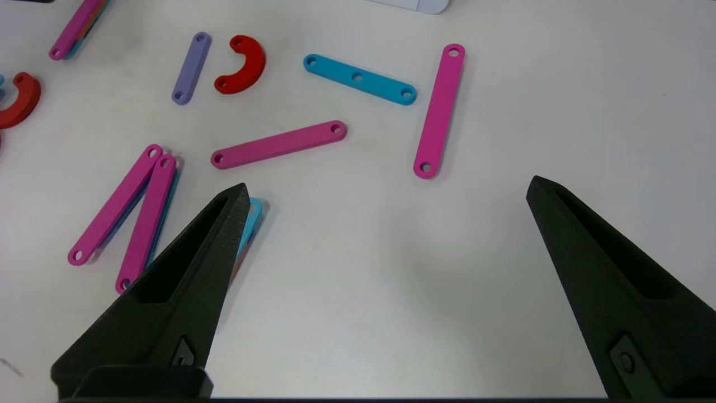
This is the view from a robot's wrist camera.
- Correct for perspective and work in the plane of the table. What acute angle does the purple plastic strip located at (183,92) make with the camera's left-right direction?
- About 78°
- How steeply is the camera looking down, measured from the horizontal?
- About 68°
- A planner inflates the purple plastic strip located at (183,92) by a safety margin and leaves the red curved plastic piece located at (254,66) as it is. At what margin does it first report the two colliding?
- About 2 cm
